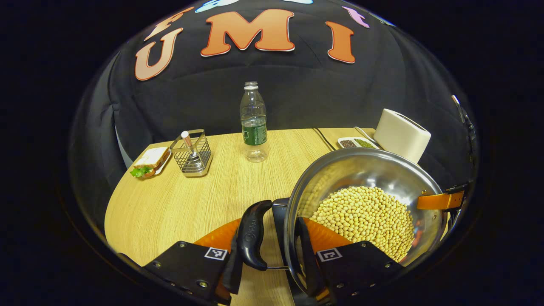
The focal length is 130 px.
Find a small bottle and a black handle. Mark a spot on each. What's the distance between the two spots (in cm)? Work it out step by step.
Small bottle: pixel (252, 104), depth: about 25.1 cm
Black handle: pixel (250, 234), depth: about 8.7 cm
Offset in the image plane: about 18.4 cm
Depth offset = 25.1 - 8.7 = 16.4 cm
Straight-line distance = sqrt(offset in the image plane^2 + depth offset^2) = sqrt(18.4^2 + 16.4^2) = 24.6 cm
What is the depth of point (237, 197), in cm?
23.7
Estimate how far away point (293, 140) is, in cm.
42.9
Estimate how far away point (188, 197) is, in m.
0.225
